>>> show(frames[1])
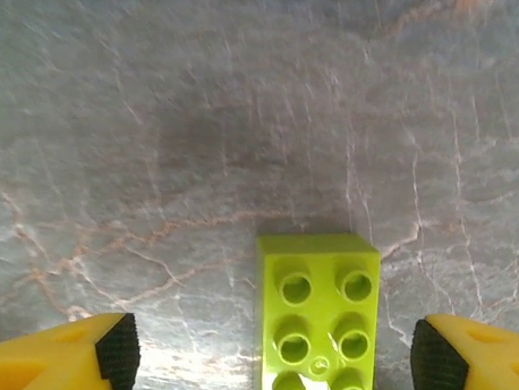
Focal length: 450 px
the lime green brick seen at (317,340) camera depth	122 millimetres.
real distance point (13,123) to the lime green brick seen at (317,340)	101 millimetres.
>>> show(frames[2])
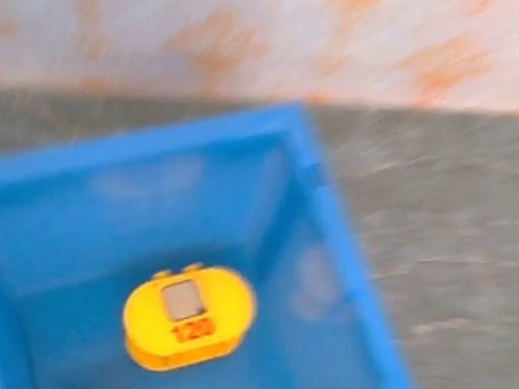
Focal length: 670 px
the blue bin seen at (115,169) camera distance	276 millimetres.
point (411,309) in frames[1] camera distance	144 millimetres.
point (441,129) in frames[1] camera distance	134 millimetres.
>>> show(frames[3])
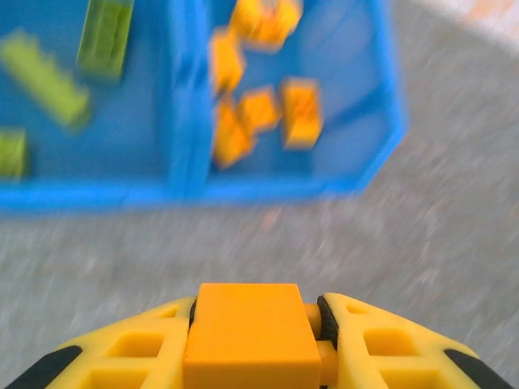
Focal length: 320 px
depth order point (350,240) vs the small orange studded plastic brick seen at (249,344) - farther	Point (350,240).
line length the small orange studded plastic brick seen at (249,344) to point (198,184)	156 millimetres.
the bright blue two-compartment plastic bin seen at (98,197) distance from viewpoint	203 millimetres.
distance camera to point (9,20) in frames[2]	380 millimetres.
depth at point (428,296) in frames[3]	360 millimetres.
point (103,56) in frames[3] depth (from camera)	251 millimetres.
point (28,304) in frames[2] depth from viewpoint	341 millimetres.
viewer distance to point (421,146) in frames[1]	135 millimetres.
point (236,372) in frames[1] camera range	141 millimetres.
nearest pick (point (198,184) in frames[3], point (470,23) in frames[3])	Point (198,184) in frames[3].
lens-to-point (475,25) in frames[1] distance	129 millimetres.
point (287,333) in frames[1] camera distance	116 millimetres.
